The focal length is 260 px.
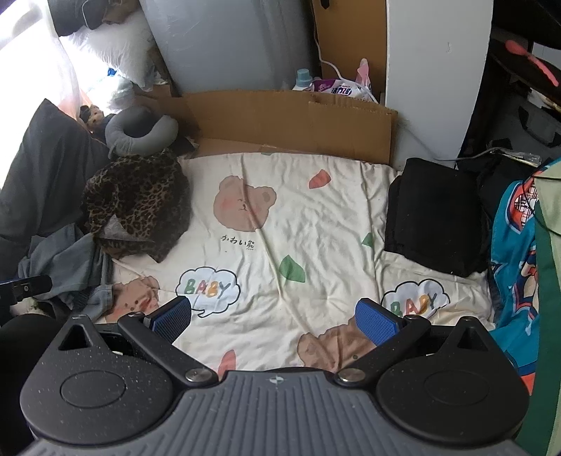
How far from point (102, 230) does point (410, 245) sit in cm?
82.2

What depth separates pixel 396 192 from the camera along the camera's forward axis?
621 mm

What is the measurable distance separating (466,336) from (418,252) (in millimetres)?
519

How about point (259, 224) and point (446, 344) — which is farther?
point (259, 224)

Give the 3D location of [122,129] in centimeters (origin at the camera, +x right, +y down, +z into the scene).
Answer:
(-59.3, -41.5, 81.2)

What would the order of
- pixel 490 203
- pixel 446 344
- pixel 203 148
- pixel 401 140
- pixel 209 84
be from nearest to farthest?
pixel 446 344, pixel 490 203, pixel 401 140, pixel 209 84, pixel 203 148

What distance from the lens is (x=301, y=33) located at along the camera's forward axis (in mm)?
674

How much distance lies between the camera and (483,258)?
0.478 meters

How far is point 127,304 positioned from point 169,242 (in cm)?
21.9

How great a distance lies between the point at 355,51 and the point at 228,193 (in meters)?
0.659

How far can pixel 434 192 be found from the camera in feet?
1.880

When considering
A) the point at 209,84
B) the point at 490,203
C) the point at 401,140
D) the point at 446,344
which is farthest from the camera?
the point at 209,84

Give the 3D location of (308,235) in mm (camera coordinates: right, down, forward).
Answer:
(77, -6, 638)

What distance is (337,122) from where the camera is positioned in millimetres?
639

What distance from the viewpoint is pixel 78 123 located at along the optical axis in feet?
2.295

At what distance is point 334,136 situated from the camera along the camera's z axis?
698 millimetres

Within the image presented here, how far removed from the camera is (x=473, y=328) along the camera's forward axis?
0.069m

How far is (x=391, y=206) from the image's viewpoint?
61.1cm

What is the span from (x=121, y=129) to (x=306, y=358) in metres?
0.983

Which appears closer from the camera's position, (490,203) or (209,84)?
(490,203)

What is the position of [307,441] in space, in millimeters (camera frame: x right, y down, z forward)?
(6, 37, 37)

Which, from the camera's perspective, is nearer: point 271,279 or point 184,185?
point 271,279

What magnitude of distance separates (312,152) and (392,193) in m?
0.298
